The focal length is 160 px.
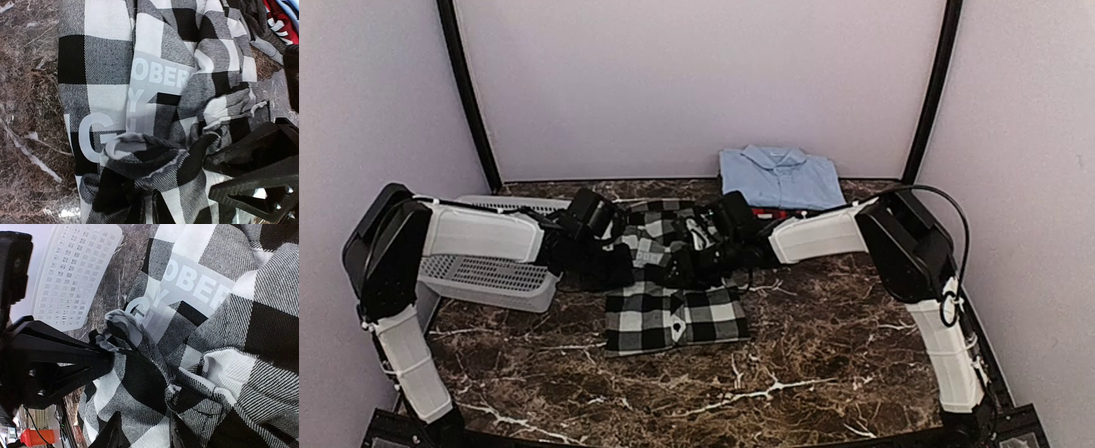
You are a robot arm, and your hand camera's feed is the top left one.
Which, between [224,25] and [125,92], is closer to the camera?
[125,92]

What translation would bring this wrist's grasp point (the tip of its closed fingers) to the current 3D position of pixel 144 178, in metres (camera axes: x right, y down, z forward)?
(-0.003, -0.013, 0.003)

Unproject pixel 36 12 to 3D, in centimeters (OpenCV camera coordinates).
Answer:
(-9.6, -8.8, 9.9)

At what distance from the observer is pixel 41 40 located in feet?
0.336

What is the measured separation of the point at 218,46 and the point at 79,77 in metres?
0.131

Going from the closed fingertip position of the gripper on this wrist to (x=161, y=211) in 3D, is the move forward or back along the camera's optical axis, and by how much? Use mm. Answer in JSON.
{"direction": "back", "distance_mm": 25}

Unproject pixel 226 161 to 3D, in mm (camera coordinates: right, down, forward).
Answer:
(75, 45, 131)

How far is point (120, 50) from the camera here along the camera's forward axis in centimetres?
11.1

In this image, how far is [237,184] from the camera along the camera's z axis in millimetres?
91

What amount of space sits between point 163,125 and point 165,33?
7.6cm

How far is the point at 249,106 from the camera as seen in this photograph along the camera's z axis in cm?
14.4

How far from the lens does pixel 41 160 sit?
0.101m

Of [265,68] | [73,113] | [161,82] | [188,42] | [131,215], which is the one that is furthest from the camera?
[265,68]

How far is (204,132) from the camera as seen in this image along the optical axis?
0.127 m

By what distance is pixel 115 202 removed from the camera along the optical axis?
0.089m

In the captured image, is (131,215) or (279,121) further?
(279,121)

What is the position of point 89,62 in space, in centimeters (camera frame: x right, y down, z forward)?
(-3.8, -3.4, 10.2)

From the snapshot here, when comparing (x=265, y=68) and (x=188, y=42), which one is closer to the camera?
(x=188, y=42)

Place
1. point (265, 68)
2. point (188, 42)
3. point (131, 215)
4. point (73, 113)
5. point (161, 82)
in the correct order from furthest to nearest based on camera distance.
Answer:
1. point (265, 68)
2. point (188, 42)
3. point (161, 82)
4. point (73, 113)
5. point (131, 215)

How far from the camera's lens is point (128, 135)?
0.352 ft

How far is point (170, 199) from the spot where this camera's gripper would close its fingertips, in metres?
0.017

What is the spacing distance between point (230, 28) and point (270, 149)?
0.550 feet

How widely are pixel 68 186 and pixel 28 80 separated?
8.9 cm

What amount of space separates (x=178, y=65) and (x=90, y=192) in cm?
12.1

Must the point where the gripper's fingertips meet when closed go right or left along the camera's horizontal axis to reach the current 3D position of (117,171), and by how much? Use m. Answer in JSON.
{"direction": "left", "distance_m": 0.020}

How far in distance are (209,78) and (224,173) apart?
0.090 metres

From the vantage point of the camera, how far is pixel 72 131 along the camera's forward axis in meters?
0.101
